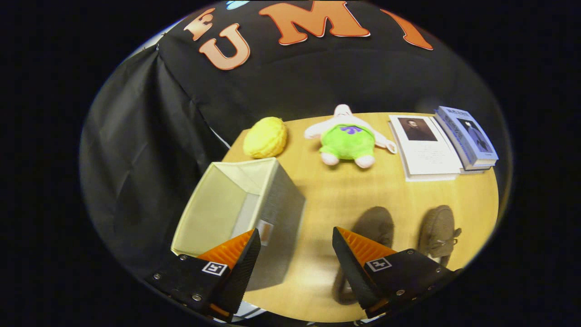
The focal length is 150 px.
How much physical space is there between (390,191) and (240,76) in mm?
781

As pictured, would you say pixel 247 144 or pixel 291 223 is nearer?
pixel 291 223

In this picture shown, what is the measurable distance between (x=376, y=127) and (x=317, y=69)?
34.2 centimetres

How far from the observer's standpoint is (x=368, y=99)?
49.5 cm

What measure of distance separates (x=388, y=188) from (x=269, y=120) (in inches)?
17.11

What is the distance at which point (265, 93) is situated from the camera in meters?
0.603

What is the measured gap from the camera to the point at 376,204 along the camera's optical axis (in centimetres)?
29.1

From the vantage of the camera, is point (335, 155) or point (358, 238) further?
point (335, 155)

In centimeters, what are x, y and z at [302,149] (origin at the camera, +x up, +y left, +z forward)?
(7.5, -2.6, 48.8)

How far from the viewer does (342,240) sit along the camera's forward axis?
111 millimetres

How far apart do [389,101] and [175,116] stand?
3.669ft

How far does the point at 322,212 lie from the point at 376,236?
0.459 ft

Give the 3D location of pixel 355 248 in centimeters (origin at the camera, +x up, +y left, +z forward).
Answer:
(-7.1, -4.8, 9.4)

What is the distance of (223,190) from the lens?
1.088ft

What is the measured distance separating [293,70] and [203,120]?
65.9 cm

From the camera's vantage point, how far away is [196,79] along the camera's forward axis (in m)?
0.548

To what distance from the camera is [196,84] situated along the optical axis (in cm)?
57.7

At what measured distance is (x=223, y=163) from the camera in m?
0.295

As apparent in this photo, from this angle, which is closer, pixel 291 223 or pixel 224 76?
pixel 291 223

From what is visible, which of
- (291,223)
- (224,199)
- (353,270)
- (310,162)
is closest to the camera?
(353,270)

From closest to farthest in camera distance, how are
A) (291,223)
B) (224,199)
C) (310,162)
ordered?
1. (291,223)
2. (224,199)
3. (310,162)

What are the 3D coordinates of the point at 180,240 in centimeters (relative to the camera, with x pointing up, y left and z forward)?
(-16.4, 23.1, 19.9)

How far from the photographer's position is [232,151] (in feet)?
2.053
